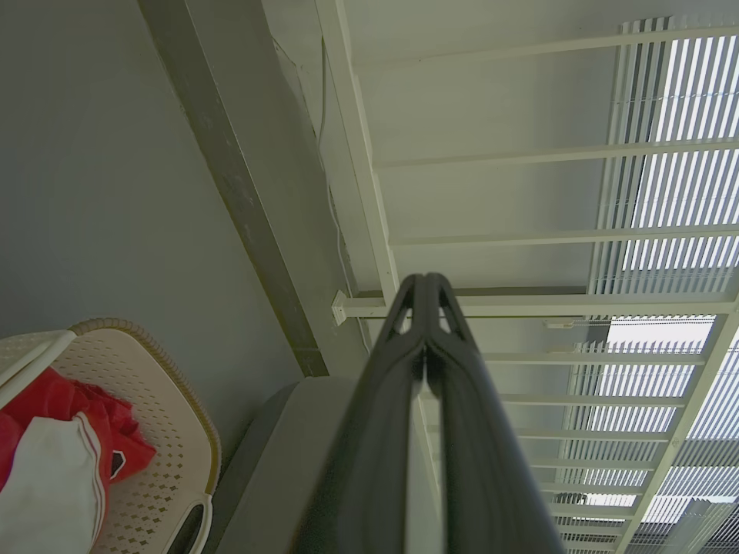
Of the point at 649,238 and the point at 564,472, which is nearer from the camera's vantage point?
the point at 649,238

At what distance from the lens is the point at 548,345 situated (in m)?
1.132

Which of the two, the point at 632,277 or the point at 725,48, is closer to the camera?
the point at 725,48

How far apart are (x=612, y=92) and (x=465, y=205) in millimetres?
441

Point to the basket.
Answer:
(165, 431)

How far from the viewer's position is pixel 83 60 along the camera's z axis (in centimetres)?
47.9

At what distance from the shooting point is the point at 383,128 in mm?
958

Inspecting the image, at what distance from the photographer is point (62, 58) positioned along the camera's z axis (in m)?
0.454

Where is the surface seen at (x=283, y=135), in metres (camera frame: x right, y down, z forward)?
(-0.178, -0.295, 0.793)

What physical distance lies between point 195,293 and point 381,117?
1.998ft

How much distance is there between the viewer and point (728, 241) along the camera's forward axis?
77.0 centimetres

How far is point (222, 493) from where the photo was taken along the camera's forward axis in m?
0.615

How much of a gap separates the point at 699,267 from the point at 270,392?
3.487 feet

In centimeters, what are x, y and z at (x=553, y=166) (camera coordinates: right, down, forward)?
(46.9, -28.3, 90.7)

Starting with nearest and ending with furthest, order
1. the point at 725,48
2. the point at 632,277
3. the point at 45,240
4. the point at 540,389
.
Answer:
the point at 45,240
the point at 725,48
the point at 632,277
the point at 540,389

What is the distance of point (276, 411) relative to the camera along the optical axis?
0.719m

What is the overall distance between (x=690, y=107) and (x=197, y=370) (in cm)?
105.1

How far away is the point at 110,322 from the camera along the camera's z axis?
0.360m
